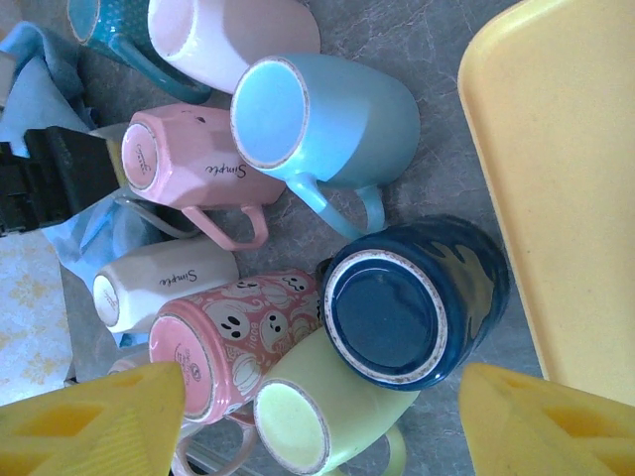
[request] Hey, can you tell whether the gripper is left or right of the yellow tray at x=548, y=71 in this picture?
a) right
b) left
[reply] b)
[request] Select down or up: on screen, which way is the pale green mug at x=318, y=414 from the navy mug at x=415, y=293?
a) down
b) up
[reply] a)
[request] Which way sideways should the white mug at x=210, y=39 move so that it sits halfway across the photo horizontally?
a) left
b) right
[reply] b)
